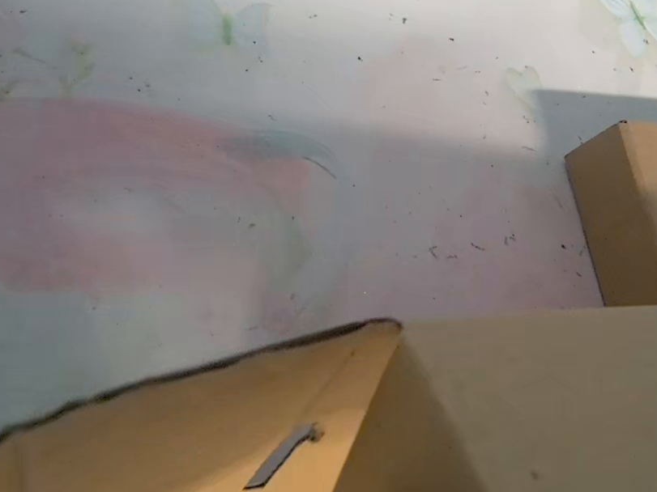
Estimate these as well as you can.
**Question:** What's the distance between pixel (136, 287) and pixel (492, 23) in centimetres?
**Answer:** 27.4 cm

**Question:** Farther one, pixel (62, 48) or pixel (492, 23)?
**Answer:** Pixel (492, 23)

**Question:** From this vantage point, how far off is pixel (231, 125) in centimetres?
**Answer:** 27.9 cm

**Question:** i need the depth for pixel (136, 287)
Give it in centimetres.
**Answer:** 24.7 cm

**Question:** Compute the depth of pixel (326, 25) in camera coordinates. Give it in centimetres.
**Answer:** 31.4 cm

**Question:** How far from pixel (161, 311) is pixel (231, 125) in centimetres?
**Answer:** 8.7 cm

**Question:** which is nearer, pixel (161, 311) or pixel (371, 446)
**Answer:** Pixel (371, 446)

